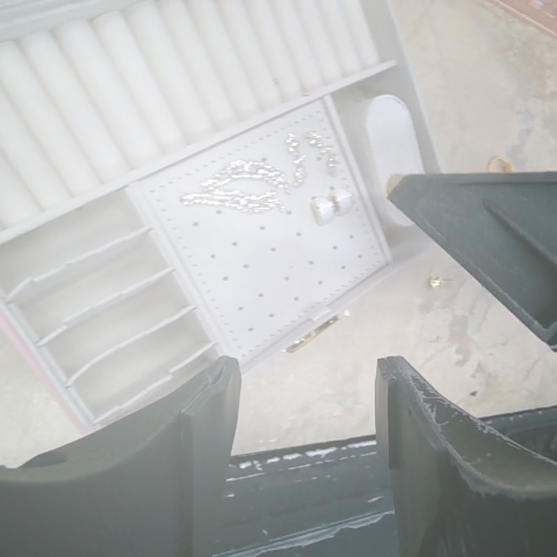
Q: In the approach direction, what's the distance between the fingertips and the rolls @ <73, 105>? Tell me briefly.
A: Estimated 4.1 inches.
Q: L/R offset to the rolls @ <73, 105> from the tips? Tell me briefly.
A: About 3.9 inches left.
